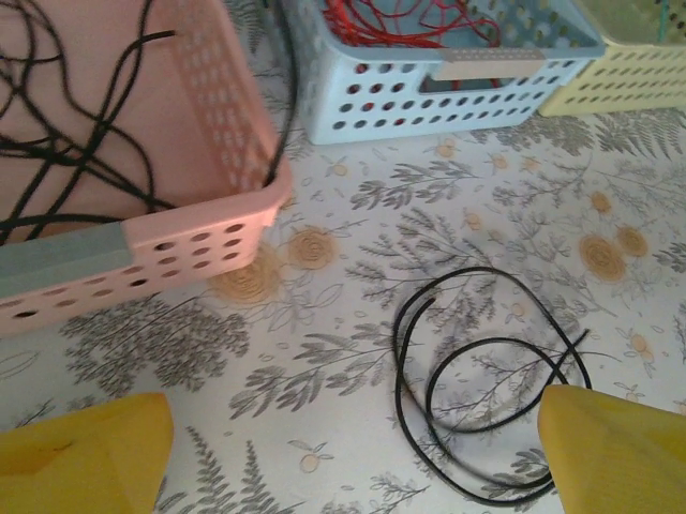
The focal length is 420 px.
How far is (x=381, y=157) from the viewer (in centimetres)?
29.6

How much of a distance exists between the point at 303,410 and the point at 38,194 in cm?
17.8

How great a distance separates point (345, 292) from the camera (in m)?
0.242

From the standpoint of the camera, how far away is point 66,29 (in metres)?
0.268

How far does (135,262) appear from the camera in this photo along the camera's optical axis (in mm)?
172

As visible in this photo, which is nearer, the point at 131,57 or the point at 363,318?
the point at 363,318

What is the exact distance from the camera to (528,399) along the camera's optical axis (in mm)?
242

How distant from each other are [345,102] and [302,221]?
0.247 ft

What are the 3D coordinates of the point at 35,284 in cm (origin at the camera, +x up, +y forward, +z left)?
(-0.8, 13.0, 9.8)

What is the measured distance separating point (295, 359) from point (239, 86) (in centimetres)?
13.5

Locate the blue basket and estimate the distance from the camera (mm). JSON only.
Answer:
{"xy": [472, 91], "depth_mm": 277}

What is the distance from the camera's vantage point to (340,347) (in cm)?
22.7

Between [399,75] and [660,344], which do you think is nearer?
[399,75]

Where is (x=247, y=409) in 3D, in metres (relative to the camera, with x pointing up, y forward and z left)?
(-0.073, 0.200, 0.048)

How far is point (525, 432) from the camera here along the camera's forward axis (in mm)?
233

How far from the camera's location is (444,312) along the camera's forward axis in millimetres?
254

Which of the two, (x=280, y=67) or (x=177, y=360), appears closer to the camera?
(x=177, y=360)

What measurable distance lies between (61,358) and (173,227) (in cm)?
10.2
